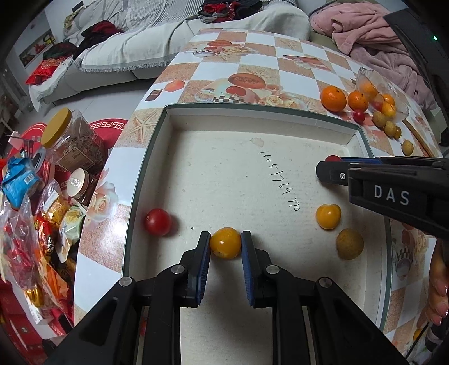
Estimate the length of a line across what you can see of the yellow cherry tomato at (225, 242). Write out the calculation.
Actual size ≈ 2.2 cm
Opposite edges: (225, 227), (225, 259)
Size in pixels = 259 - 227 = 32 px
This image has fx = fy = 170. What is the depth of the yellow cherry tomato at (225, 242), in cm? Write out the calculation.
Distance from the camera = focal length * actual size / size in pixels = 170 * 2.2 / 32 = 11.7 cm
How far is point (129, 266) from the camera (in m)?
0.10
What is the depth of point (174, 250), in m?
0.13
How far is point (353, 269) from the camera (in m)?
0.12
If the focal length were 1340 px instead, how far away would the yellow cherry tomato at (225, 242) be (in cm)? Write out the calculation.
Distance from the camera = focal length * actual size / size in pixels = 1340 * 2.2 / 32 = 92.1 cm
